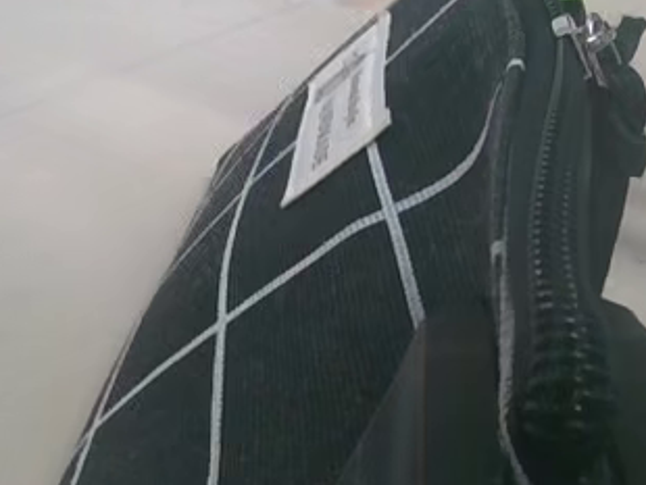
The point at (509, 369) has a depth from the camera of 68 mm.
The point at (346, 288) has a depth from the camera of 128 mm.
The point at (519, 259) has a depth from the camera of 77 mm.
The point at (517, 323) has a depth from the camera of 71 mm.
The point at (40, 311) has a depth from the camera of 231 mm.
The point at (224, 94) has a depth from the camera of 366 mm.
